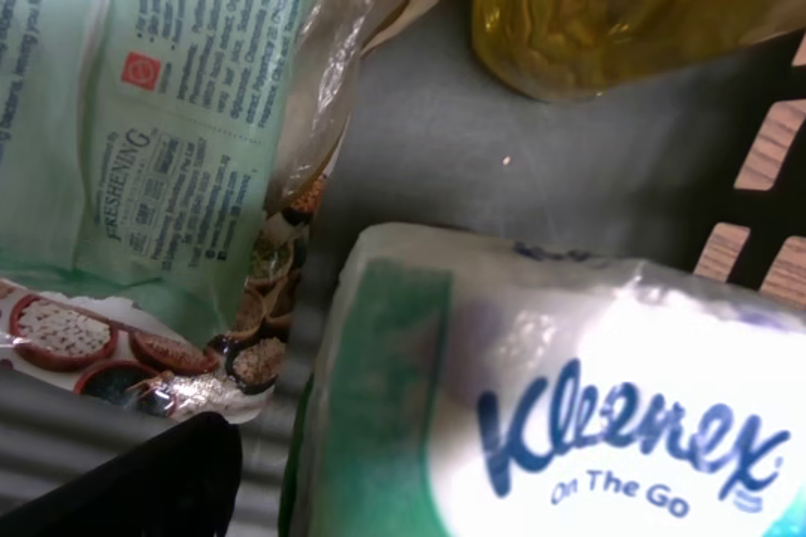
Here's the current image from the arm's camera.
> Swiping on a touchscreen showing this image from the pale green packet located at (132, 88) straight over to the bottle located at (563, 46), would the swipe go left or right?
Right
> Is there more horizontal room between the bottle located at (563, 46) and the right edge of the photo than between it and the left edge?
No
